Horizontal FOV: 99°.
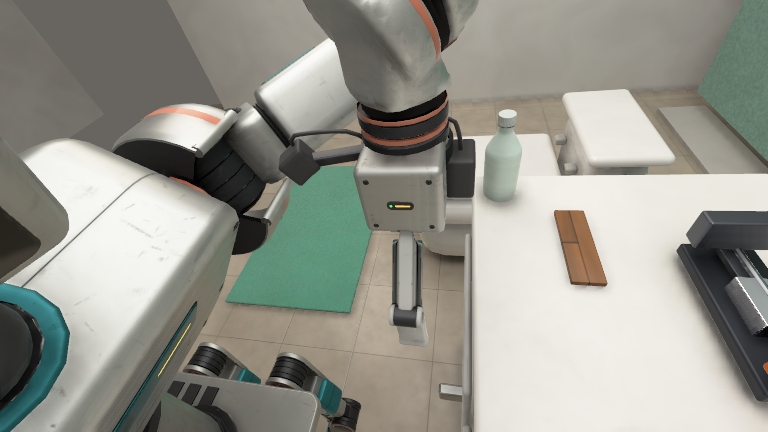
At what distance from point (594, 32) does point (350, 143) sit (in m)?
1.66

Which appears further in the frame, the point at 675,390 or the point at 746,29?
the point at 746,29

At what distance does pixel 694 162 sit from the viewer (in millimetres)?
1681

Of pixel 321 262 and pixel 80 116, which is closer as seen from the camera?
pixel 321 262

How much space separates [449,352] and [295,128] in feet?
3.44

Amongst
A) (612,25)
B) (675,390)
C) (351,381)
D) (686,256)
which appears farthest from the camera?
(612,25)

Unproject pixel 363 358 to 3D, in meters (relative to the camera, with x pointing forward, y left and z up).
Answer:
(1.238, 0.076, -0.531)

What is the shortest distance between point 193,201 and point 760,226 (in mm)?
671

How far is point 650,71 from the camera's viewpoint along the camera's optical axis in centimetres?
211.3

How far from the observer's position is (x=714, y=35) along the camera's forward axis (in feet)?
6.31

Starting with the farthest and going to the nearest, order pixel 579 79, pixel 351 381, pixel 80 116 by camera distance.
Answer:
pixel 80 116, pixel 579 79, pixel 351 381

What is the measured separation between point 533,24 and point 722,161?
124.3cm

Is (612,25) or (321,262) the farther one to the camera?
(612,25)

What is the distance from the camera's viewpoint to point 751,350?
1.299 feet

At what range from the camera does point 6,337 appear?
0.18 m

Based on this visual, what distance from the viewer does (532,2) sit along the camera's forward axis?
1.97 metres

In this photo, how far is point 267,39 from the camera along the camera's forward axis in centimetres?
240.1

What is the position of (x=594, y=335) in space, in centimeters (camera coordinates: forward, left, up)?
(46.5, -29.4, -16.7)

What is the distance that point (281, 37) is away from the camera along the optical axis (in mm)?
2373

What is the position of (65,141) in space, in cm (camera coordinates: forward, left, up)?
(28.7, 27.5, 6.4)

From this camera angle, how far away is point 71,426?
0.19 meters

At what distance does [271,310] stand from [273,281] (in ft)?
0.47

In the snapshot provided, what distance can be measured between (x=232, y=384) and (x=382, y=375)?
24.85 inches
